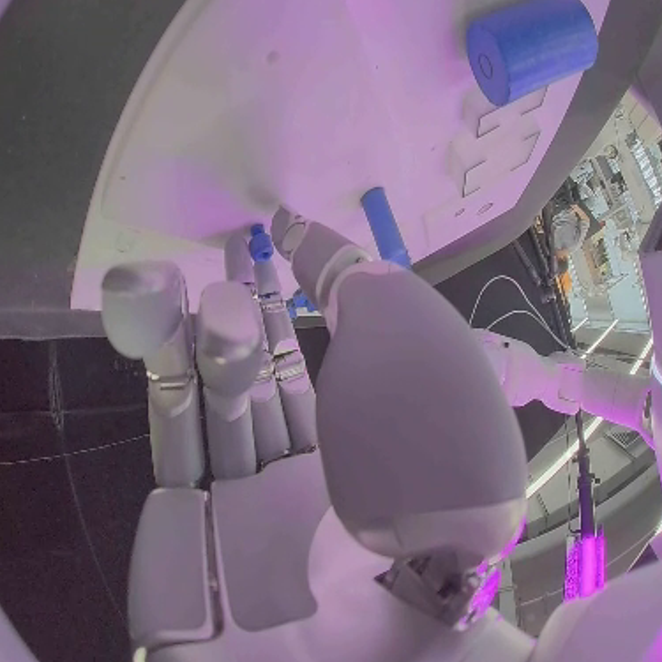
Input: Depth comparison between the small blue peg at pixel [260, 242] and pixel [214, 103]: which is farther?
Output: the small blue peg at pixel [260, 242]
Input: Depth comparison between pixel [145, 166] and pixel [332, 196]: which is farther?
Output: pixel [332, 196]
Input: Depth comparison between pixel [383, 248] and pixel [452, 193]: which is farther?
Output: pixel [452, 193]
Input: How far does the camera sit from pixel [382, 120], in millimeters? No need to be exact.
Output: 103 millimetres
